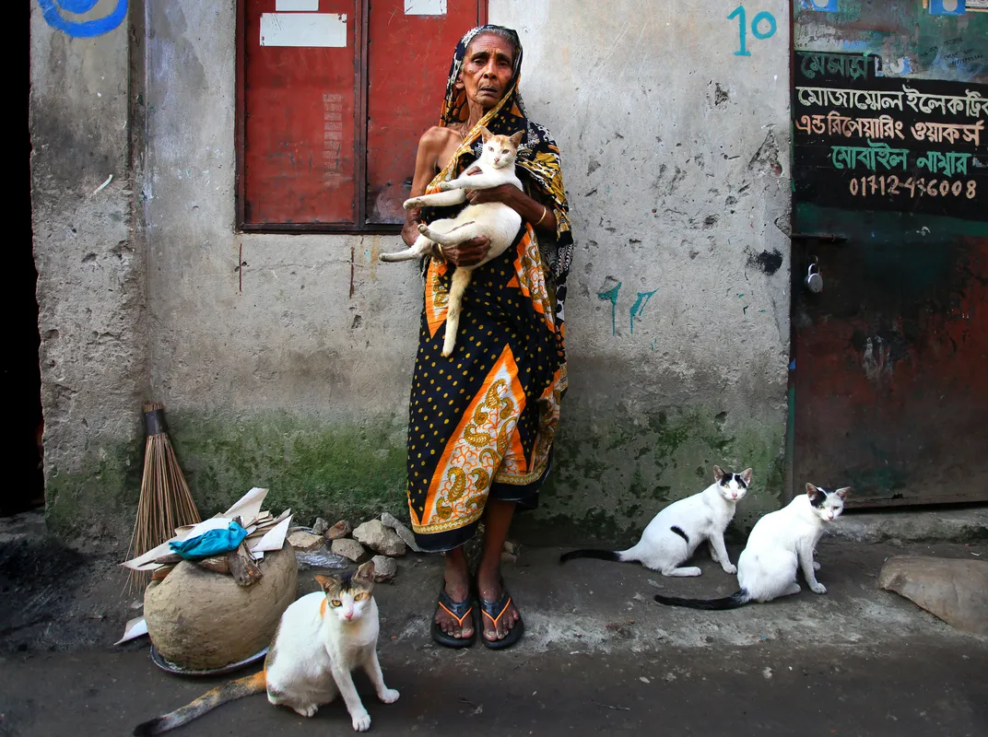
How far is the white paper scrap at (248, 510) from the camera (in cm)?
235.2
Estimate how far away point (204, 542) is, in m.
2.066
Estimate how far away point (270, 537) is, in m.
2.176
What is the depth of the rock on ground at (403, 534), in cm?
286.5
